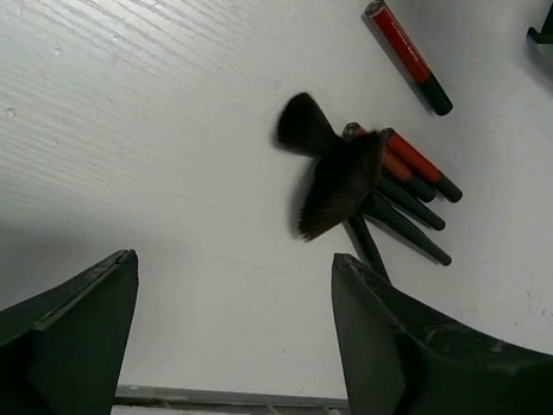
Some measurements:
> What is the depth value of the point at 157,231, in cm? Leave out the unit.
25.9
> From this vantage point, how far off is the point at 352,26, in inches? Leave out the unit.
11.5
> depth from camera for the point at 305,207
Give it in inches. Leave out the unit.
11.8
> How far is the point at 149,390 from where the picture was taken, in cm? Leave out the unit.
28.7
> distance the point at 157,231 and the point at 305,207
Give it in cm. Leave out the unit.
9.5
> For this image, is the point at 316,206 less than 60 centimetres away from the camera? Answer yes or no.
Yes.
